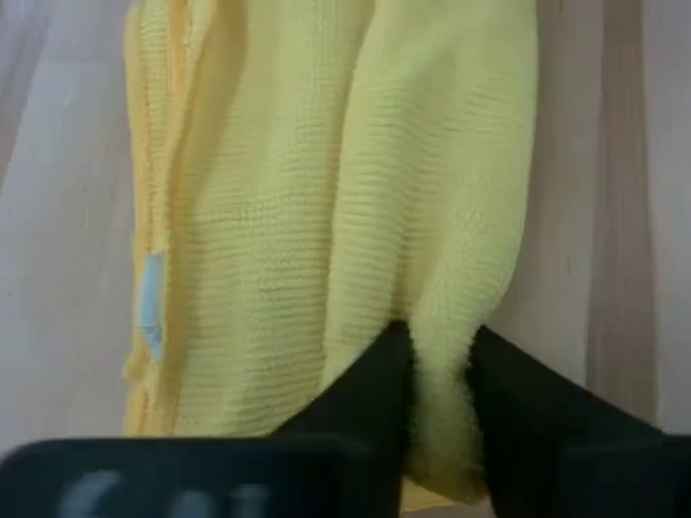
(1) What depth would a depth sensor at the camera report for point (615, 48)?
Solution: Somewhere near 103 mm.
(2) Is point (553, 428) more distant from the camera than 100 mm?
Solution: No
(3) Depth reading at point (277, 394)?
Solution: I'd say 110 mm.
